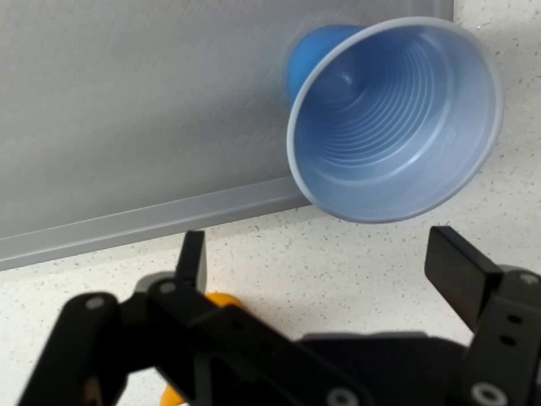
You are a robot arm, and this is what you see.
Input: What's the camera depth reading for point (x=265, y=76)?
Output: 27.9cm
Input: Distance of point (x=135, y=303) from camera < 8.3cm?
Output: No
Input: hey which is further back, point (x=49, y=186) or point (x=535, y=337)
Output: Point (x=49, y=186)
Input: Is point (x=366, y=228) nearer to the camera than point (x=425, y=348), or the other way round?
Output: Point (x=425, y=348)
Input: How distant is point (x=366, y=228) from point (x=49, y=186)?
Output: 25.4cm
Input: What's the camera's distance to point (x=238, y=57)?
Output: 27.0cm
